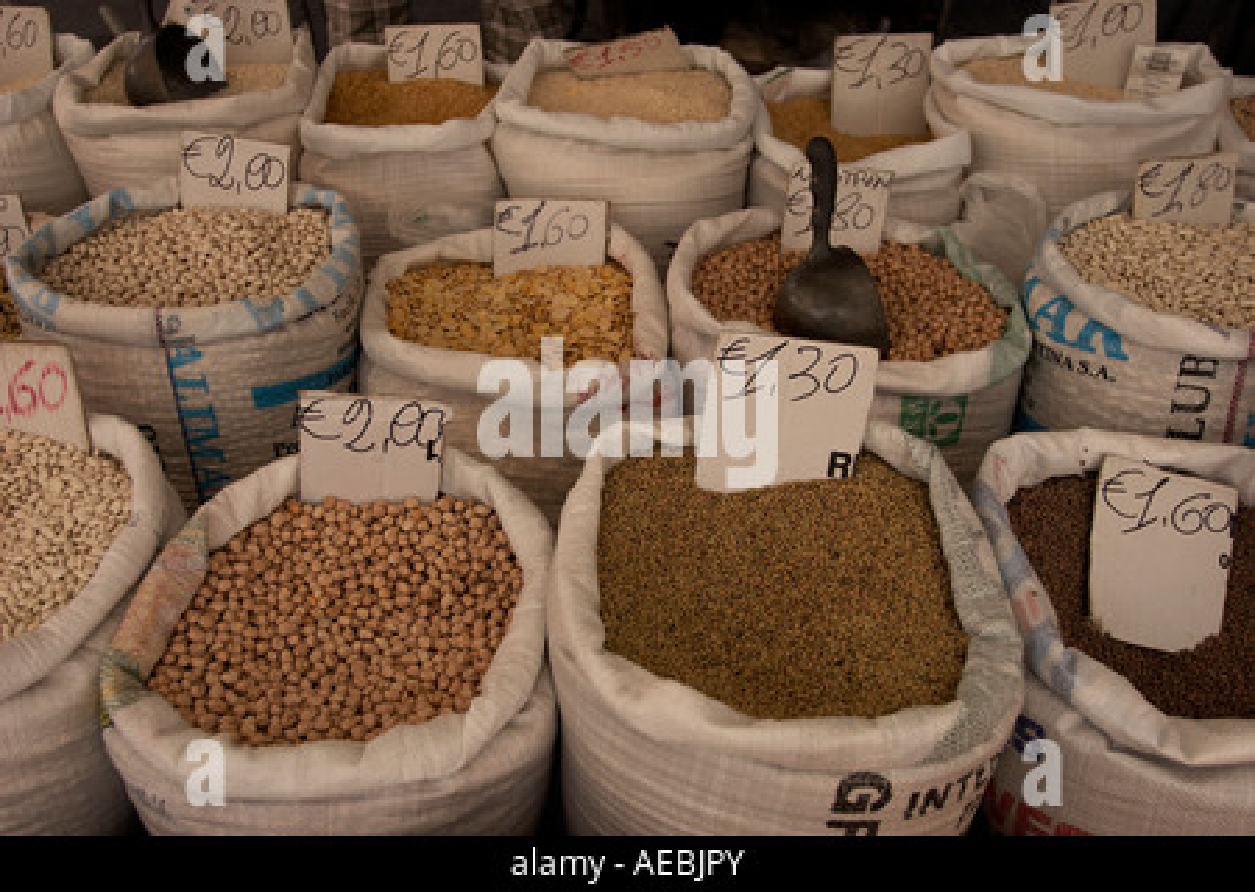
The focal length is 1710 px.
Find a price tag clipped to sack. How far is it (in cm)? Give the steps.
Position in the image: (1158, 556)
Edge pixels: (1153, 466), (1164, 650)
Span in the image = √((1164 − 1153)² + (650 − 466)²) = 184 px
Physical span ≈ 15.9 cm
Distance = focal length × physical span / span in the image = 1710 × 15.9 / 184 = 147.8 cm
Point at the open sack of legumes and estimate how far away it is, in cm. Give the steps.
Position in the image: (776, 650)
Edge pixels: (553, 634), (1016, 662)
Span in the image = √((1016 − 553)² + (662 − 634)²) = 464 px
Physical span ≈ 37.1 cm
Distance = focal length × physical span / span in the image = 1710 × 37.1 / 464 = 136.7 cm
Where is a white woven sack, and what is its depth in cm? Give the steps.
Position in the image: (776, 762)
Edge pixels: (564, 717), (1022, 695)
Span in the image = √((1022 − 564)² + (717 − 695)²) = 459 px
Physical span ≈ 34.4 cm
Distance = focal length × physical span / span in the image = 1710 × 34.4 / 459 = 128.2 cm
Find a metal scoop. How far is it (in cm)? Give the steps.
Position in the image: (829, 274)
Edge pixels: (815, 137), (838, 341)
Span in the image = √((838 − 815)² + (341 − 137)²) = 205 px
Physical span ≈ 20.0 cm
Distance = focal length × physical span / span in the image = 1710 × 20.0 / 205 = 166.8 cm
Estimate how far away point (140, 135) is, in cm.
192.0
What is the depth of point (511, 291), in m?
1.811
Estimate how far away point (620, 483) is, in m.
1.529
